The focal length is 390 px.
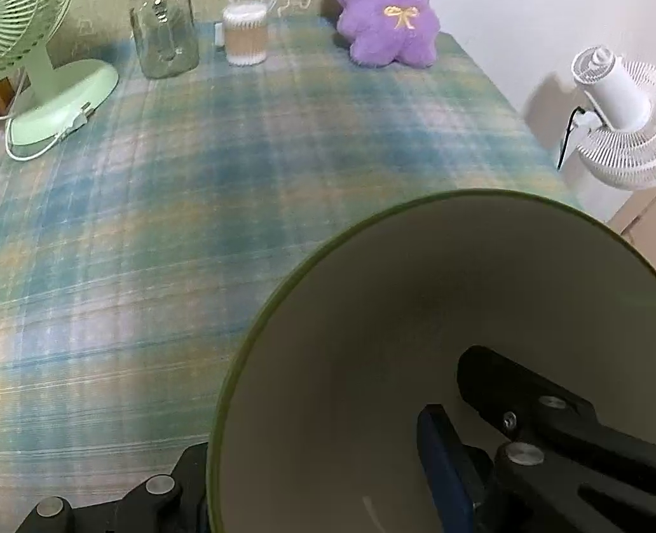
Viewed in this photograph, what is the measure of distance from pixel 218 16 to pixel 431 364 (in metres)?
0.585

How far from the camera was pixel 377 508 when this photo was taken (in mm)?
101

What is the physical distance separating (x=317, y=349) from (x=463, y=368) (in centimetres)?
5.0

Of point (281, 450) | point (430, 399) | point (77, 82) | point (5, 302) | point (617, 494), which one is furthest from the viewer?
point (77, 82)

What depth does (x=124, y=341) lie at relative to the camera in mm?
246

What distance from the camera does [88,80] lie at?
0.395 metres

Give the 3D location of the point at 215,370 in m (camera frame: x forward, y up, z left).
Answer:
(0.242, -0.067, 0.074)

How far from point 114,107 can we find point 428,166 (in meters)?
0.363

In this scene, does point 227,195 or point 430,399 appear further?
point 227,195

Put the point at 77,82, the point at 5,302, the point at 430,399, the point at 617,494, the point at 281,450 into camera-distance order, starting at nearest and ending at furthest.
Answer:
the point at 617,494
the point at 281,450
the point at 430,399
the point at 5,302
the point at 77,82

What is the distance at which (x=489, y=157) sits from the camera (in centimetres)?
37.9

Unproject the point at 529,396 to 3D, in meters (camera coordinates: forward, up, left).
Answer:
(0.083, -0.031, -0.050)

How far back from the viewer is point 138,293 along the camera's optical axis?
26.8 centimetres

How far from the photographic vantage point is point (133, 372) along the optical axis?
0.236 metres

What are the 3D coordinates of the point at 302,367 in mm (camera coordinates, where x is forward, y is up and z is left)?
(93, -24, 6)

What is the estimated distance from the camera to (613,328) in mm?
90

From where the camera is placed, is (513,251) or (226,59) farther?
(226,59)

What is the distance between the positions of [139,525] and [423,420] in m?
0.084

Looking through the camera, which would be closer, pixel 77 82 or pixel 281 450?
pixel 281 450

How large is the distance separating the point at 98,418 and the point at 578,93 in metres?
1.015

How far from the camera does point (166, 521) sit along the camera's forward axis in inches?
2.48

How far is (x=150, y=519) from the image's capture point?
2.34 inches

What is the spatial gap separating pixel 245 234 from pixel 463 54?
1.509 feet
